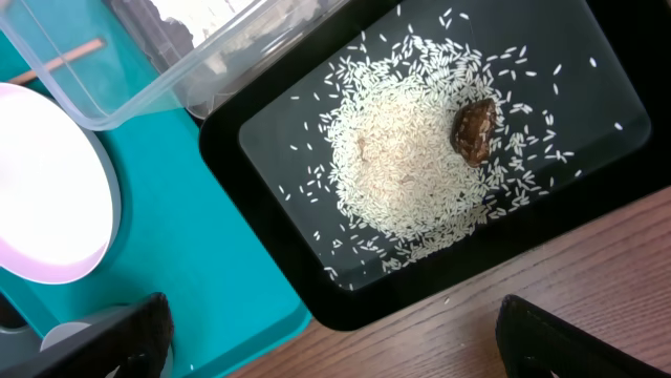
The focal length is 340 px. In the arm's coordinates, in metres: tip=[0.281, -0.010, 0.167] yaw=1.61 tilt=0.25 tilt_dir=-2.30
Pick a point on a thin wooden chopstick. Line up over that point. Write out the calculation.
Thin wooden chopstick: at (94, 45)
Going straight down, the gripper lands at: (374, 177)
Error right in the image ≈ -0.180 m
Error up in the image ≈ 0.091 m
Image right, in the arm's axes = (cos(yaw), sin(yaw)) = (cos(1.61), sin(1.61)) = (-0.039, 0.999)
Image up, in the arm's axes = (-sin(yaw), cos(yaw)) = (-0.999, -0.039)
Move = error right × image right + error up × image up = -0.180 × (-0.039, 0.999) + 0.091 × (-0.999, -0.039) = (-0.084, -0.183) m
Goal = tip + move = (0.281, -0.010) + (-0.084, -0.183) = (0.197, -0.193) m
Length of the move = √((-0.084)² + (-0.183)²) = 0.201 m
Already lined up (within 0.02 m)? 0.201 ≥ 0.02, so no
